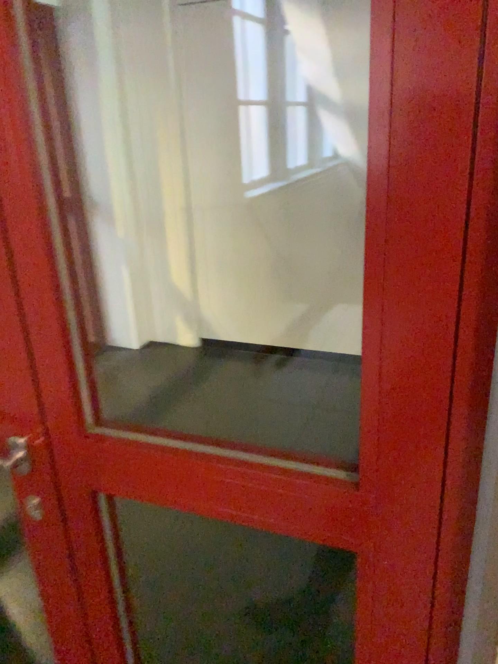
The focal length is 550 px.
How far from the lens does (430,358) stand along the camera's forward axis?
56 centimetres

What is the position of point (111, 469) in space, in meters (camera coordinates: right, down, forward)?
(-0.20, 0.21, 0.80)

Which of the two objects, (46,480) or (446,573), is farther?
(46,480)

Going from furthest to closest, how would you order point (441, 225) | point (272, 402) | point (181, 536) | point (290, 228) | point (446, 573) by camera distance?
point (290, 228) → point (272, 402) → point (181, 536) → point (446, 573) → point (441, 225)

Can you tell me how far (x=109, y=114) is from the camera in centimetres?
345

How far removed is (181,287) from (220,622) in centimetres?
244

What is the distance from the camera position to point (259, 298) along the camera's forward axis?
3680 millimetres

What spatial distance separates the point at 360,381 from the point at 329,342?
285 cm

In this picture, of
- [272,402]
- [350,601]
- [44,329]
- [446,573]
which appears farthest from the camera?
[272,402]

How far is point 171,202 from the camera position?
3.66 metres

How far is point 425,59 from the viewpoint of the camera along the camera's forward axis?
472mm

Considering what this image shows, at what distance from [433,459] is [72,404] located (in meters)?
0.49

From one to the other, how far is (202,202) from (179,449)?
118 inches

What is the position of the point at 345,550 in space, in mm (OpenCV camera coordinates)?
(124, 289, 706)

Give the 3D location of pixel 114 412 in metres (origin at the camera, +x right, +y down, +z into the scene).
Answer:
(-0.76, 0.50, 3.12)

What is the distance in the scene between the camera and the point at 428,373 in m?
0.57

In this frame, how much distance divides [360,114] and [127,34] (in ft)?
4.96

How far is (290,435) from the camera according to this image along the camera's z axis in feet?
9.03

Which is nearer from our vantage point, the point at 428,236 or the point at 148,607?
the point at 428,236

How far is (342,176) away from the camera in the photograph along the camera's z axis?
320 centimetres

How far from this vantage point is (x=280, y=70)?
3.12m

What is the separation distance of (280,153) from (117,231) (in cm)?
124
